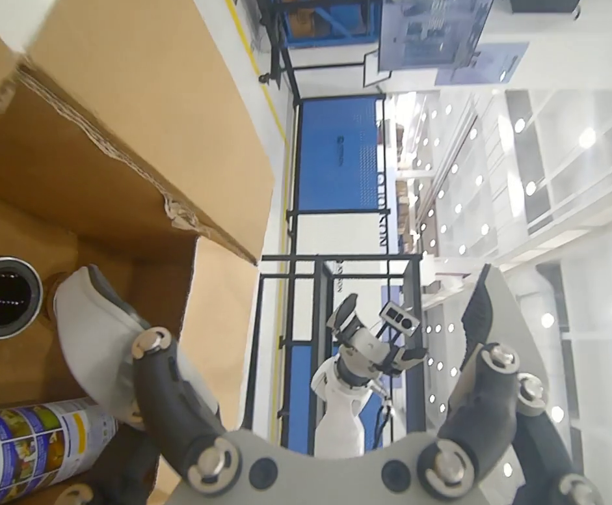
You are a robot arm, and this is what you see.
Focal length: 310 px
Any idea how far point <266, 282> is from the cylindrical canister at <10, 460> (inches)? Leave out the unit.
106.6
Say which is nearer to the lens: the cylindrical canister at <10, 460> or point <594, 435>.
cylindrical canister at <10, 460>
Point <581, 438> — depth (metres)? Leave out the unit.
2.917
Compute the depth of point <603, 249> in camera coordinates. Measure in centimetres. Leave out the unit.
296.7
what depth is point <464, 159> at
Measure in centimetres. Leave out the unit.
506.1
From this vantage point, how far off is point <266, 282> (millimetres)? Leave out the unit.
2894
